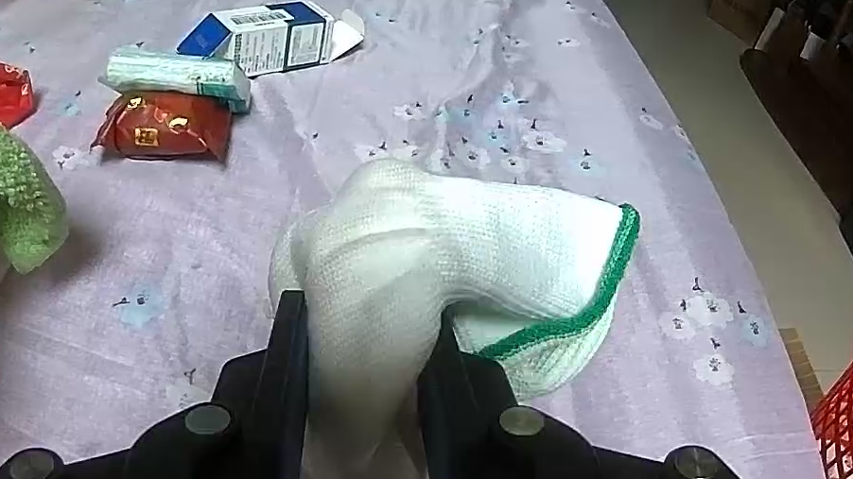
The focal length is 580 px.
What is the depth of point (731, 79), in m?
2.375
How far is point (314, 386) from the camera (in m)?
0.100
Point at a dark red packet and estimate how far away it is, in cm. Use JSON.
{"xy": [152, 121], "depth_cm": 28.2}
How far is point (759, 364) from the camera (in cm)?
21.3
